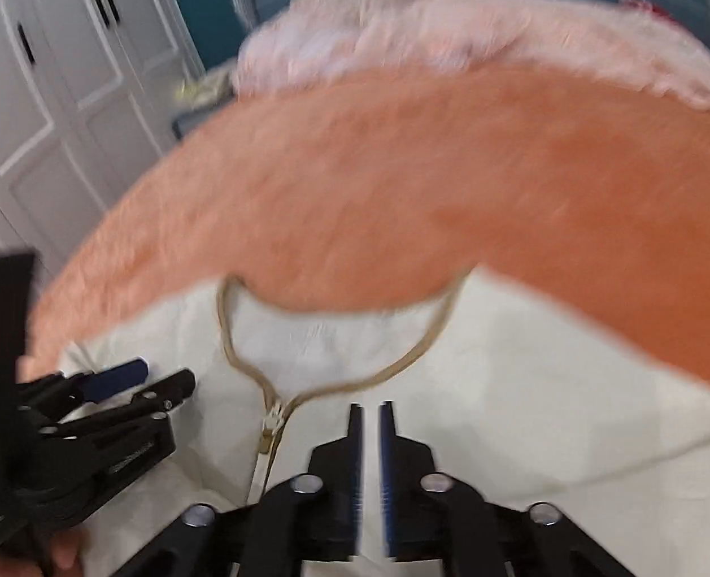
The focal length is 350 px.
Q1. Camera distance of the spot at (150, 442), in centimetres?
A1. 12.5 centimeters

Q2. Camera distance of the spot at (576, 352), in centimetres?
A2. 14.1 centimeters

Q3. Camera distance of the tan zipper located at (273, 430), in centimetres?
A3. 16.8 centimeters

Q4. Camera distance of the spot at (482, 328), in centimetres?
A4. 16.6 centimeters

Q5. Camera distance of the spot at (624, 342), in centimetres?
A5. 16.6 centimeters

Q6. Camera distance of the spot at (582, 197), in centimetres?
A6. 26.7 centimeters

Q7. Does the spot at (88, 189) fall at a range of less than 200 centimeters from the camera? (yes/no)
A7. Yes

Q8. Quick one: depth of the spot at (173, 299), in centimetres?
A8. 25.8 centimeters

